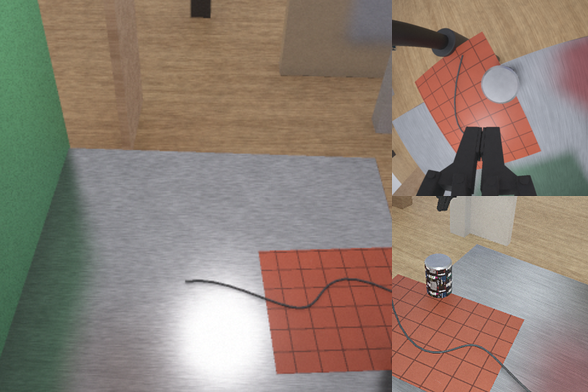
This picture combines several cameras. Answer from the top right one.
The lateral shift required before the jaws line up with the can at pixel (500, 84) is 17 millimetres right.
The forward distance from the fingertips along the tool axis to the can at pixel (500, 84) is 148 millimetres.
